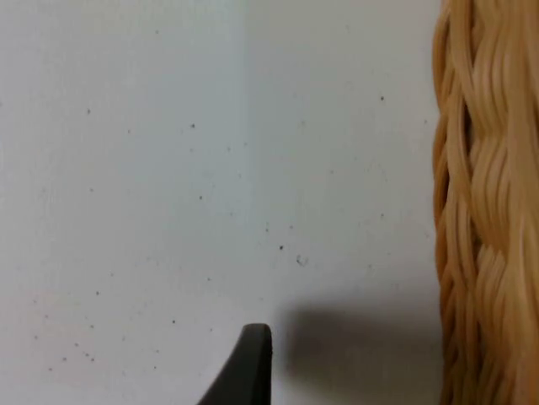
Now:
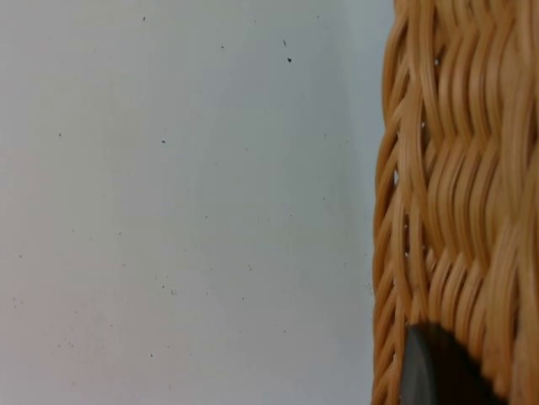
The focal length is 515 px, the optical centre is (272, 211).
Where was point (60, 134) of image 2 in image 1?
out of view
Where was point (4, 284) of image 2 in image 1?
out of view
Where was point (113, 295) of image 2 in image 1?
[165, 265]
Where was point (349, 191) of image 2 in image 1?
out of view
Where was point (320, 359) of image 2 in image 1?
out of view
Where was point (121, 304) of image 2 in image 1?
[183, 283]
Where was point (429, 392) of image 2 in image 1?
on the gripper
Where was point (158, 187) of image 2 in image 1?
[271, 27]
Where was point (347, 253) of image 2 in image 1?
out of view
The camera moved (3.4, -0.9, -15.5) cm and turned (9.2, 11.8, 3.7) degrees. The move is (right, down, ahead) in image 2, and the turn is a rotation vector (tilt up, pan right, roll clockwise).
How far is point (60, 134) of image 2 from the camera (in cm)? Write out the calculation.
In image 1: out of view, so can't triangulate
Depth by eye: about 25.7 cm
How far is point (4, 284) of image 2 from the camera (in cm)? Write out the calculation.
In image 1: out of view, so can't triangulate
Depth by eye: about 24.5 cm
